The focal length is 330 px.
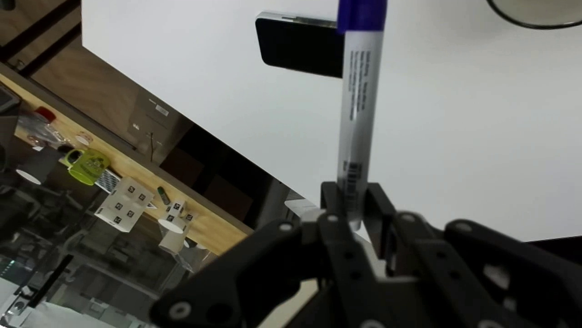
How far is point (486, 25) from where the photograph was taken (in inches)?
12.87

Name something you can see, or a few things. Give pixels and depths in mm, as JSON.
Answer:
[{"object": "blue-capped marker", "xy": [360, 105], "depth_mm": 137}]

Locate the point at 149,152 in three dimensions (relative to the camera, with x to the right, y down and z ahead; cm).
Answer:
(-120.9, -11.1, 281.9)

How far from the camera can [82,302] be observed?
12.555ft

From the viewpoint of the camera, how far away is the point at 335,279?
88 millimetres

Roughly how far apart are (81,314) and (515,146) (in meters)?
2.931

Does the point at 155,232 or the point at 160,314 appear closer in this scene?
the point at 160,314

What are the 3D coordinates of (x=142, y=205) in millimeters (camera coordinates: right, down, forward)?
(-577, 152, 1283)

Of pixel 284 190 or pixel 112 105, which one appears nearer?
pixel 284 190

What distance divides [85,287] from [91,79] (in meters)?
2.802

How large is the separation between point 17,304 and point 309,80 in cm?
281.4

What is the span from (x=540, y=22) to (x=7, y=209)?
5067 mm

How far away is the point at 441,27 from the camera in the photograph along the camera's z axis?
1.128ft

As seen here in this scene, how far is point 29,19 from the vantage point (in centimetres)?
207.2

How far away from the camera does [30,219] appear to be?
397.6 centimetres

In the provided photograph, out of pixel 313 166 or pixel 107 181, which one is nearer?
pixel 313 166

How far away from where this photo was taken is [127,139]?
9.254 ft

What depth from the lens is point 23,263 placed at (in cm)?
371.8
